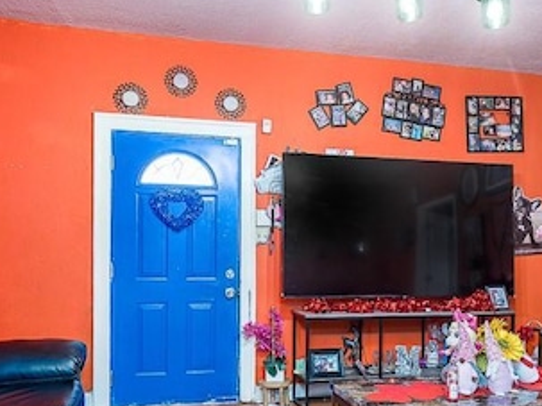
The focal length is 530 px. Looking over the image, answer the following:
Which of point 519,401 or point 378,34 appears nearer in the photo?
point 519,401

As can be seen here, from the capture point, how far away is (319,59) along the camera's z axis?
4.32m

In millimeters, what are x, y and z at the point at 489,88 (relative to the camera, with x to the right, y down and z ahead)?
(1861, -950, 4603)

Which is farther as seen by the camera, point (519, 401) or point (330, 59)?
point (330, 59)

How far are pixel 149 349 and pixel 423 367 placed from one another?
2.11m

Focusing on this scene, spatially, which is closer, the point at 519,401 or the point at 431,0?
the point at 519,401

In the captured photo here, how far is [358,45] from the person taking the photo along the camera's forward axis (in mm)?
4153

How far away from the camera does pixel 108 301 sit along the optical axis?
3794 mm

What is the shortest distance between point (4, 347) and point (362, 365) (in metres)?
2.47

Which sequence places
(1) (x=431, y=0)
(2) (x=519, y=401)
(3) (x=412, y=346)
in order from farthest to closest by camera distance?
(3) (x=412, y=346) > (1) (x=431, y=0) > (2) (x=519, y=401)

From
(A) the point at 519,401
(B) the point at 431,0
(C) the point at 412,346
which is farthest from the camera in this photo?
(C) the point at 412,346

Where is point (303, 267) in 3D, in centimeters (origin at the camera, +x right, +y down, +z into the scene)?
(24, 49, 390)

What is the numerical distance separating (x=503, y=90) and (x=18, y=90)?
3821mm

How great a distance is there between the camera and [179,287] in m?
3.91

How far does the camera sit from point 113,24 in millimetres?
3875

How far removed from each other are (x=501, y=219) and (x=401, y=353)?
137 cm

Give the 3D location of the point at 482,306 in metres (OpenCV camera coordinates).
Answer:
(1.68, 0.83, 4.09)

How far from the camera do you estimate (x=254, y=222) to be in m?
4.06

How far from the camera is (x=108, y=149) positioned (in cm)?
390

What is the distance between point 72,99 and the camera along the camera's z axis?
3.91m

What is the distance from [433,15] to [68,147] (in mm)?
2644

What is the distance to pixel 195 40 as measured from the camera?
13.5 ft

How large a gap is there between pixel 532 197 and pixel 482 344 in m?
2.59
